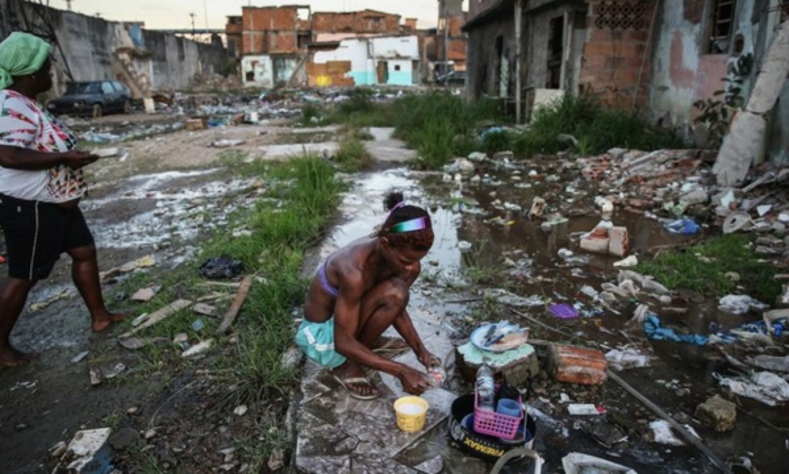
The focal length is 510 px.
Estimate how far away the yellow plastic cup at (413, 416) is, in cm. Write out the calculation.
Endpoints: (410, 395), (410, 433)
Real span ~ 15.3 cm
Span in the image = 433 - 395 = 38 px
Distance from the camera = focal length * real span / span in the image = 510 * 15.3 / 38 = 205.3 cm
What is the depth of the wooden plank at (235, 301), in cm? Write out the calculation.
Endpoints: (250, 274), (221, 334)
Real span ~ 43.0 cm
Span in the image = sqrt((250 - 221)**2 + (334 - 274)**2) = 67 px
Distance from the camera = focal length * real span / span in the image = 510 * 43.0 / 67 = 327.3 cm
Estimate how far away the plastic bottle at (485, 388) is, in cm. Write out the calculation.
Endpoints: (485, 360), (484, 410)
Real span ~ 18.9 cm
Span in the image = sqrt((485 - 484)**2 + (410 - 360)**2) = 50 px
Distance from the camera = focal length * real span / span in the image = 510 * 18.9 / 50 = 192.8 cm
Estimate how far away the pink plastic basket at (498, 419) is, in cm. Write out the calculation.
Endpoints: (473, 415), (524, 415)
Real span ~ 18.8 cm
Span in the image = 524 - 473 = 51 px
Distance from the camera = focal length * real span / span in the image = 510 * 18.8 / 51 = 188.0 cm
